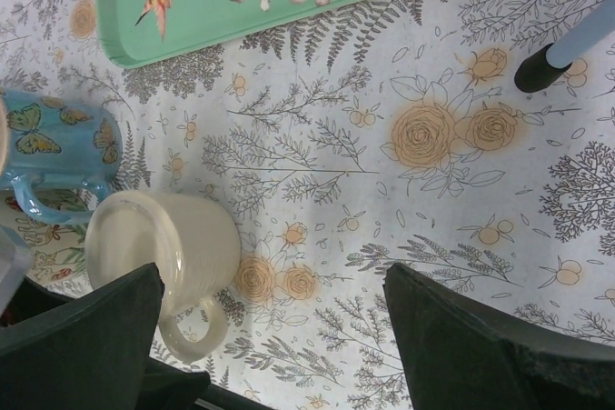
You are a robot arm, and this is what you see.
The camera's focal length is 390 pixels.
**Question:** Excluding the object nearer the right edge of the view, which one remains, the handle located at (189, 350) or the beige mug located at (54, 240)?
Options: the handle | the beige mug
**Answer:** the beige mug

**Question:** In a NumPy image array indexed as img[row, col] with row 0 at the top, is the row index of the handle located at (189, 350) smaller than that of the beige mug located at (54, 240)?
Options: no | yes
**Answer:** no

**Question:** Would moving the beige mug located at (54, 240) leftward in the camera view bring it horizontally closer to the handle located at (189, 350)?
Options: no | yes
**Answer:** no

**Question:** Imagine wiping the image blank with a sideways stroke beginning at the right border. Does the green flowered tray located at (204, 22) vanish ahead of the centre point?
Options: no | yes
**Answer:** no

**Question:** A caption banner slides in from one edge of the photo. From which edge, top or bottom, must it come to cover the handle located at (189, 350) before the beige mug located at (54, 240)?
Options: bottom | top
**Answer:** bottom

